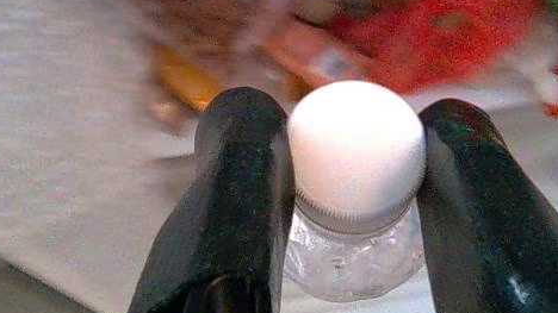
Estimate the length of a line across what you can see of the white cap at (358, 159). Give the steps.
Actual span ≈ 2.8 cm
Endpoints: (349, 81), (368, 233)
Span in the image = √((368 − 349)² + (233 − 81)²) = 153 px
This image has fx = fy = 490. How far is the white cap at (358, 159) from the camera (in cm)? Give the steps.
Depth = focal length × actual span ÷ span in the image = 490 × 2.8 ÷ 153 = 9.0 cm
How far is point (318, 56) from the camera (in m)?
0.393
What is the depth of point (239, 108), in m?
0.089
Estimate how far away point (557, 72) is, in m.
0.387
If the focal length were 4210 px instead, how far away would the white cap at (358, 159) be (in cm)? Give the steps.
Depth = focal length × actual span ÷ span in the image = 4210 × 2.8 ÷ 153 = 77.0 cm
